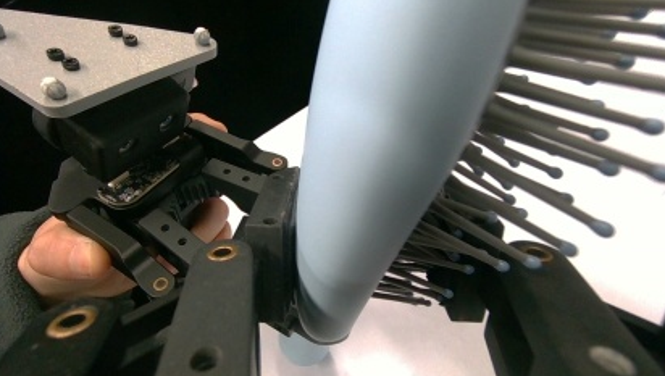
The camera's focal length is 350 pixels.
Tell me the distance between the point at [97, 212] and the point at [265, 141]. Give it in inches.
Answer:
14 inches.
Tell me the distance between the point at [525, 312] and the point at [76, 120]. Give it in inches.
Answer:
6 inches.
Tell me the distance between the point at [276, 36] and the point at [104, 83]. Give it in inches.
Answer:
41 inches.
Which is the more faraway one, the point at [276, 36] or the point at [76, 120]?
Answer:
The point at [276, 36].
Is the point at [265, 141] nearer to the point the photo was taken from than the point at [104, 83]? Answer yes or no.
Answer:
No.
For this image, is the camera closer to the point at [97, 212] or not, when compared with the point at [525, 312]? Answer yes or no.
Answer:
No.
